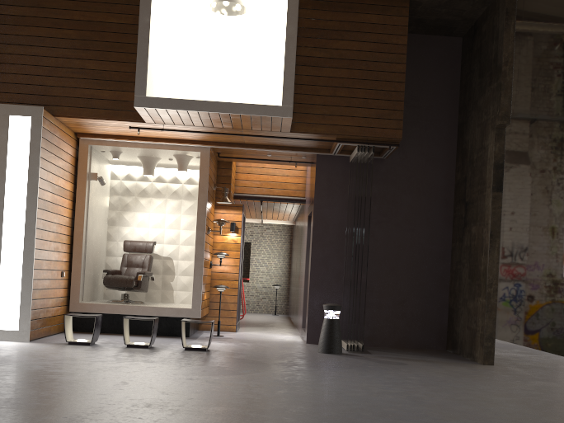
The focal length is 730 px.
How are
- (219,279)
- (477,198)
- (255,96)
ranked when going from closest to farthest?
(477,198) < (255,96) < (219,279)

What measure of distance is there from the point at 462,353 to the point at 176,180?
5.87m

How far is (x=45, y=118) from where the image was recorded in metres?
10.0

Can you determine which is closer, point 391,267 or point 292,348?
point 292,348

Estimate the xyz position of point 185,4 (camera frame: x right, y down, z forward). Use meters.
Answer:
(-1.43, -3.09, 11.31)

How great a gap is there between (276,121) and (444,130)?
344cm

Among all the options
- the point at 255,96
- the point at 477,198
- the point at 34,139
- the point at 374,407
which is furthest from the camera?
the point at 255,96

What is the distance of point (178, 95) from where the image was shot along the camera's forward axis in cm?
1118

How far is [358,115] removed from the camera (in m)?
10.4

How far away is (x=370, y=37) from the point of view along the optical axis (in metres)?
10.5

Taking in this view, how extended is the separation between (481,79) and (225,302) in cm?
581

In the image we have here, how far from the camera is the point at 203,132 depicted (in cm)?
1042

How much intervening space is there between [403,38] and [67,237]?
19.0ft

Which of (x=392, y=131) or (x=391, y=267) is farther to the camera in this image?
(x=391, y=267)

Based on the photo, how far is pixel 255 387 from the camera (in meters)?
6.53

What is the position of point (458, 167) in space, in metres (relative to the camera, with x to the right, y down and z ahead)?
(2.81, -0.70, 11.65)

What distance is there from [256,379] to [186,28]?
618cm

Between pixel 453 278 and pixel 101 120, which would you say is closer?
pixel 101 120

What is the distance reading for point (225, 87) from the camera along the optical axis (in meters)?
11.2

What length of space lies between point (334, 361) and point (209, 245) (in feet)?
13.6

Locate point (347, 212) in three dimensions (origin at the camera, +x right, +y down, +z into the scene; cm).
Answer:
(103, 2, 1145)

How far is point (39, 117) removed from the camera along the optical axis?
386 inches

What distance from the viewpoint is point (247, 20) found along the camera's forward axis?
37.1 ft
